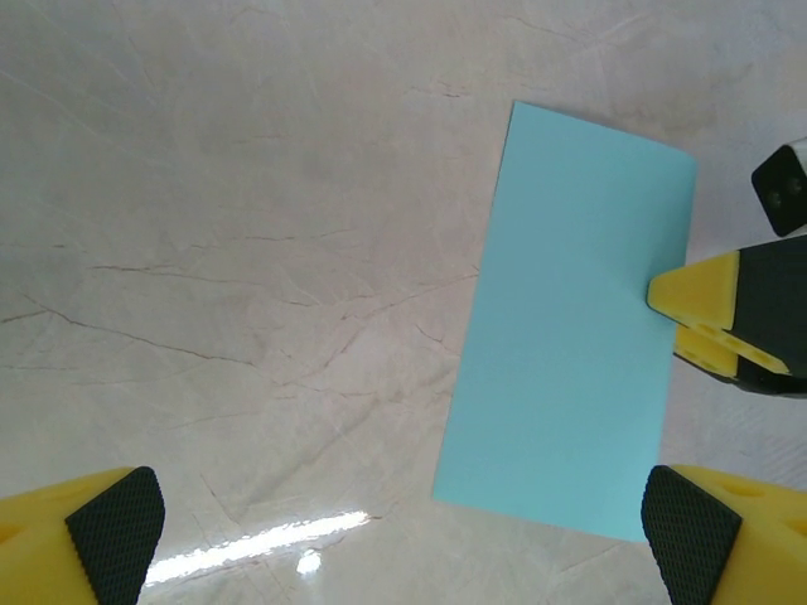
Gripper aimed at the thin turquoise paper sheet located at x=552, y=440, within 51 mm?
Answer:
no
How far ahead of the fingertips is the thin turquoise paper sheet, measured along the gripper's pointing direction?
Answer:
about 115 mm
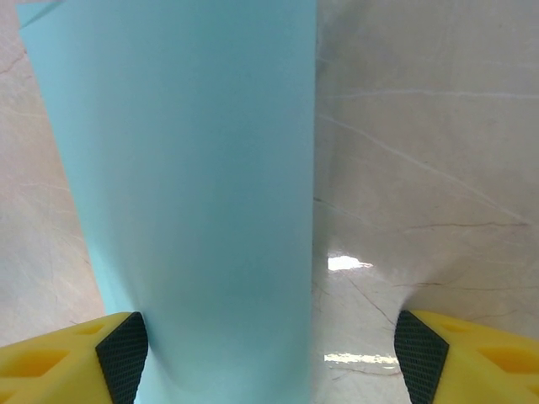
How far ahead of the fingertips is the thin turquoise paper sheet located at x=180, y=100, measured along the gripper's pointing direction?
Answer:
about 16 mm
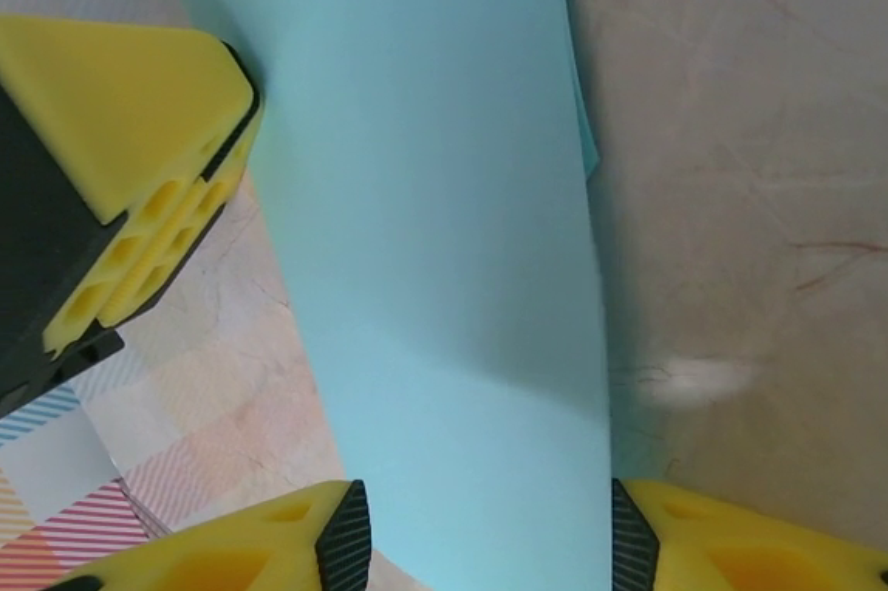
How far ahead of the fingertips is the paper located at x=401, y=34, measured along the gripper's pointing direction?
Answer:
about 30 mm
